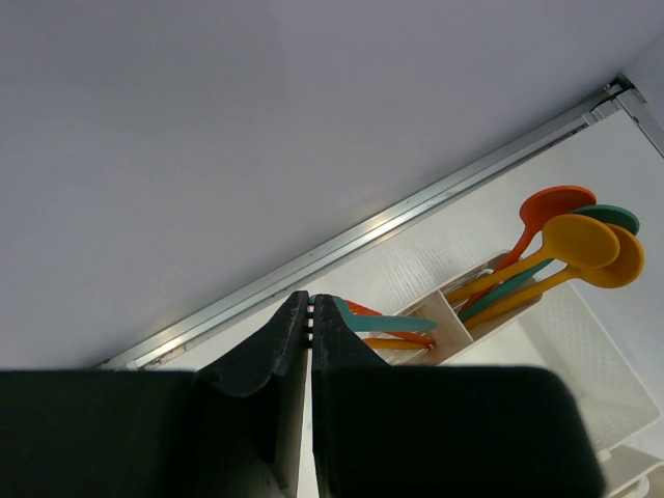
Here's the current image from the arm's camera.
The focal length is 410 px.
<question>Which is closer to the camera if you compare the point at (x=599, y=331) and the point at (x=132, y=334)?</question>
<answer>The point at (x=599, y=331).</answer>
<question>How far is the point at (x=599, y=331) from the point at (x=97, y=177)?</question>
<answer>35.4cm.</answer>
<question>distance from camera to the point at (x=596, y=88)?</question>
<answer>46.5cm.</answer>
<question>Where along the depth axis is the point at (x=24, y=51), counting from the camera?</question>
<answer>12.0cm.</answer>
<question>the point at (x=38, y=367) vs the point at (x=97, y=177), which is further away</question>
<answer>The point at (x=38, y=367).</answer>
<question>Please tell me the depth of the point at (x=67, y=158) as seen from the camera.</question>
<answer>16.6cm.</answer>
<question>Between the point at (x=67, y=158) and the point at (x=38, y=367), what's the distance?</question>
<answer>29.4cm.</answer>
